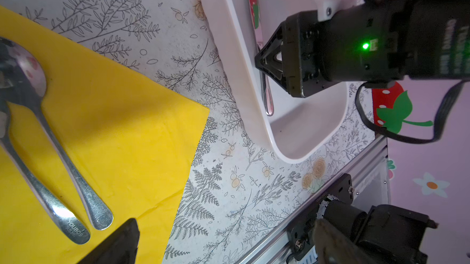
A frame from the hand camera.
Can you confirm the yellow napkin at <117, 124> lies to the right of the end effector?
no
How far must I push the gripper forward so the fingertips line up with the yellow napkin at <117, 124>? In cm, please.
9.5 cm in the pointing direction.
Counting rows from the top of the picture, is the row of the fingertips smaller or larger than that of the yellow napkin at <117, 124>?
The row number is larger for the fingertips.
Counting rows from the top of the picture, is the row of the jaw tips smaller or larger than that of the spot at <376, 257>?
The row number is smaller for the jaw tips.
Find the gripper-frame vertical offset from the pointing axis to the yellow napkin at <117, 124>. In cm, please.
1.2 cm up in the tool frame.
